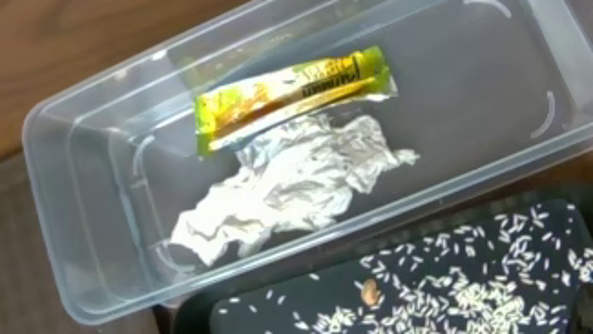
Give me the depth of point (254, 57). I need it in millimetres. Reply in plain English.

403 mm.

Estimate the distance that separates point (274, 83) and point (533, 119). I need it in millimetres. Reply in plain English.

Just about 164 mm.

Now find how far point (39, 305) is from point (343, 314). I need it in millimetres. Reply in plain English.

About 228 mm.

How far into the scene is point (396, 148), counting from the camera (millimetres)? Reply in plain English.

388 mm or so.

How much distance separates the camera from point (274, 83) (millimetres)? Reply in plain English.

About 390 mm.

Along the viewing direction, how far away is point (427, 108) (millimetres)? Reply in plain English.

Depth: 388 mm.

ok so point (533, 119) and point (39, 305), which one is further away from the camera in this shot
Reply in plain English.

Point (39, 305) is further.

